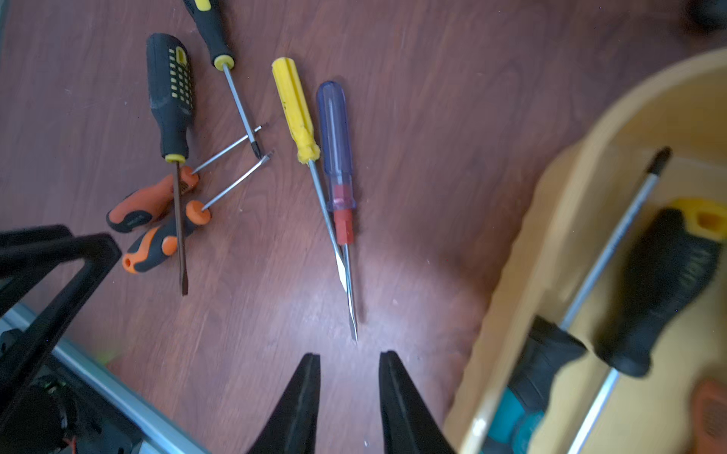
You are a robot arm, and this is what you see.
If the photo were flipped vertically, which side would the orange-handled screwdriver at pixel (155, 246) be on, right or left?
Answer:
Left.
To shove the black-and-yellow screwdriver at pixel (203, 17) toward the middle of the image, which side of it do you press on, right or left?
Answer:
Left.
